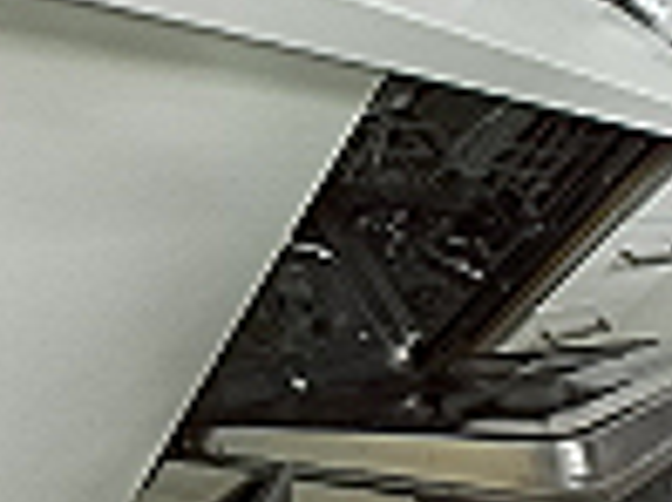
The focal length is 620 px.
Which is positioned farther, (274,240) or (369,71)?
(274,240)

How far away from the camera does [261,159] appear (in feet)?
1.623

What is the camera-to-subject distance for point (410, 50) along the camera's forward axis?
40.1 cm

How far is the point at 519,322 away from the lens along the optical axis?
3.624 feet

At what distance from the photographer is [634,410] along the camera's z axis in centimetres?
40.7

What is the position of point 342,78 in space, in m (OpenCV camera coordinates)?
(0.005, -0.126, 0.445)

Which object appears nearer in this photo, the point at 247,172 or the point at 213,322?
the point at 247,172

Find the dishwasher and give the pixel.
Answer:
(451, 254)

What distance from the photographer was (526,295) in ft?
3.616

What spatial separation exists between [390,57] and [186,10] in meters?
0.156

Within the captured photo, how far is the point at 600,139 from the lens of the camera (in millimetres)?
907

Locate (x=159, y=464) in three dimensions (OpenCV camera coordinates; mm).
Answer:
(-242, 295, 876)

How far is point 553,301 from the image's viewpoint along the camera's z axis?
43.21 inches

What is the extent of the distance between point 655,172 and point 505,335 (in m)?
0.397

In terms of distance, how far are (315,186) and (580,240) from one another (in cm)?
64.9

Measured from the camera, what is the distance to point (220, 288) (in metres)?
0.569

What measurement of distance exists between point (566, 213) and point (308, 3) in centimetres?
81.5
